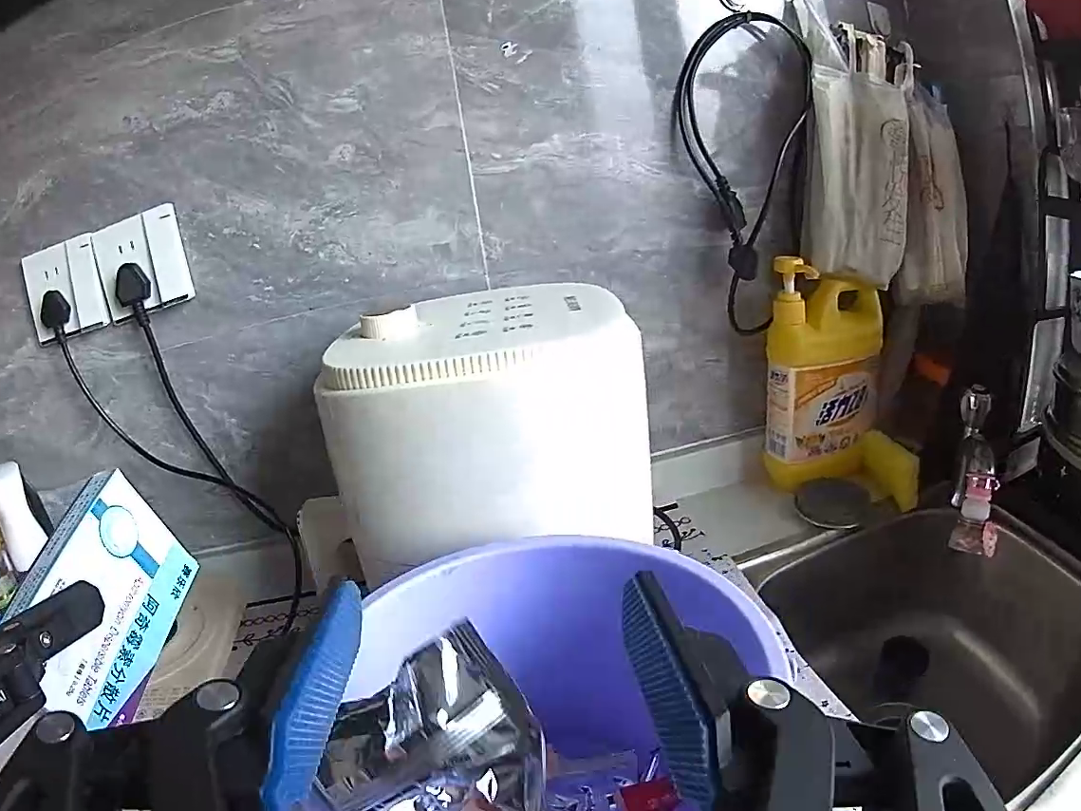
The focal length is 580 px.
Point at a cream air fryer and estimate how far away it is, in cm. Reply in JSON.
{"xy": [484, 417], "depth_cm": 29.7}
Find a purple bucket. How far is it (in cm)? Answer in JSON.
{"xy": [542, 601], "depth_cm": 29.3}
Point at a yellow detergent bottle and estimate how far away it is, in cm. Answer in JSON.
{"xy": [821, 348], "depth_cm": 49.9}
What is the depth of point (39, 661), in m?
0.128
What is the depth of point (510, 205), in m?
0.486
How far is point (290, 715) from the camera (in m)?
0.078
